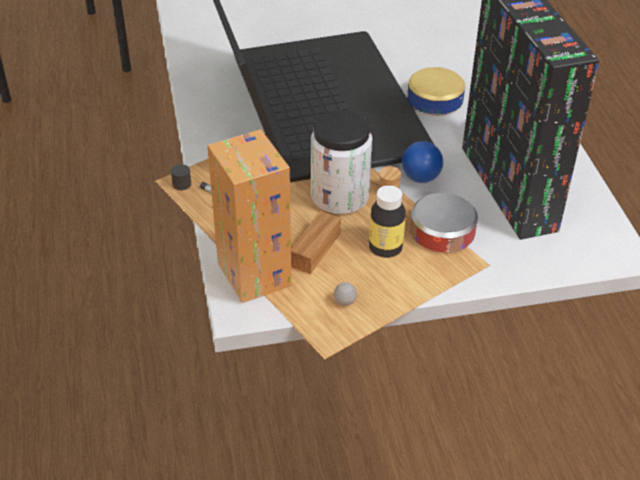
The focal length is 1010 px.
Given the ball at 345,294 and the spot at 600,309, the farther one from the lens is the spot at 600,309.
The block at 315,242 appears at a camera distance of 1.26m.
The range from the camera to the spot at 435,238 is 1.27m.
